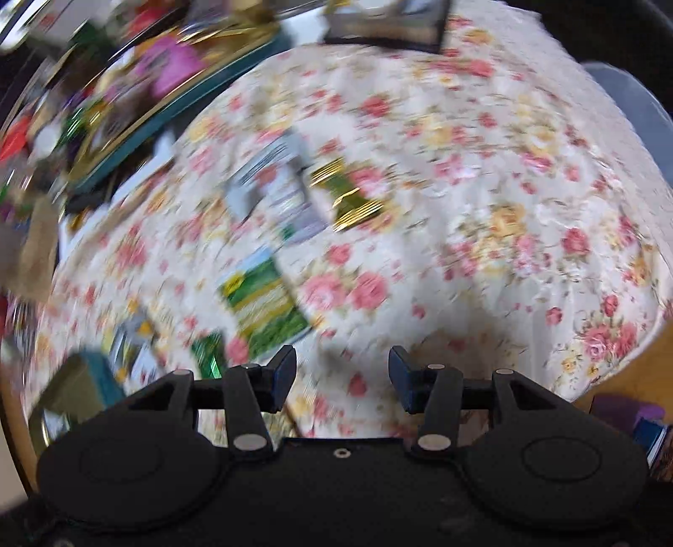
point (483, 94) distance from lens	8.5 inches
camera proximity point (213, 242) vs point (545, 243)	point (545, 243)
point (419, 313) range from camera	8.0 inches
